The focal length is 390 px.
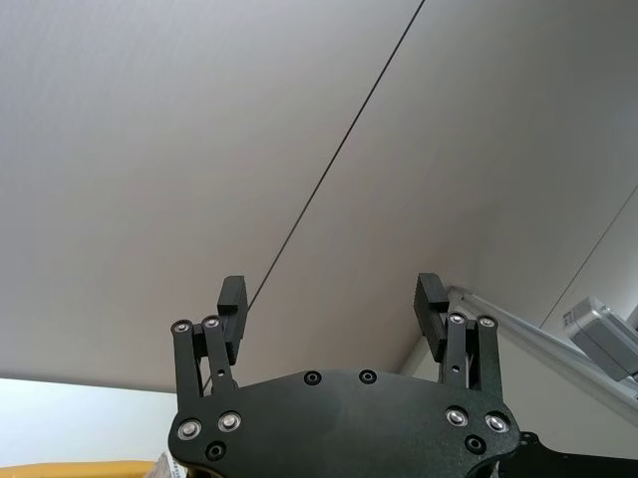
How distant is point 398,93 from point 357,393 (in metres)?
0.52

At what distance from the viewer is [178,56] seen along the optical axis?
410 mm

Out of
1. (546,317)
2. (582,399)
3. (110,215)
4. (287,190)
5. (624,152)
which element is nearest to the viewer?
(110,215)

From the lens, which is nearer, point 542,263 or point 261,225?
point 261,225

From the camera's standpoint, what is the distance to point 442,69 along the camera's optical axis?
1.864 feet

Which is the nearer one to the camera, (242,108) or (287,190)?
(242,108)

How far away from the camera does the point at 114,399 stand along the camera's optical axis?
0.55 m

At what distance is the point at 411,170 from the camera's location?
623mm

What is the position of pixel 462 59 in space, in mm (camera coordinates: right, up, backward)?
(214, 268, -576)

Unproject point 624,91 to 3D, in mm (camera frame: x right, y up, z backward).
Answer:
(608, 296, -769)

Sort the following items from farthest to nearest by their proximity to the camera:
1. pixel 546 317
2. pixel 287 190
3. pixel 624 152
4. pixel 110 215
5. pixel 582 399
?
pixel 546 317 → pixel 624 152 → pixel 582 399 → pixel 287 190 → pixel 110 215

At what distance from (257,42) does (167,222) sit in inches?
9.35

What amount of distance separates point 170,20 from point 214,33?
0.04 metres

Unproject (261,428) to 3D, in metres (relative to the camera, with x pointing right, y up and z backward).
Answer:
(-0.015, -0.049, -0.102)

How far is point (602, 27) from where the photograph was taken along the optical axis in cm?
67.0

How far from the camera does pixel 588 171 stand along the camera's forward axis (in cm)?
83.8

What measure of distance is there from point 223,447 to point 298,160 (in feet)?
1.51

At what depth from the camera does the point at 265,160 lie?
0.51 m

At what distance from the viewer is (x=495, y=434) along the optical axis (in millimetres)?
98

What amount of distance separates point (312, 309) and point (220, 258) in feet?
0.66

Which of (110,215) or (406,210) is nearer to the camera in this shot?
(110,215)

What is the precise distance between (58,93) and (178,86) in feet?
0.37

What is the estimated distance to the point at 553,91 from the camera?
2.246ft
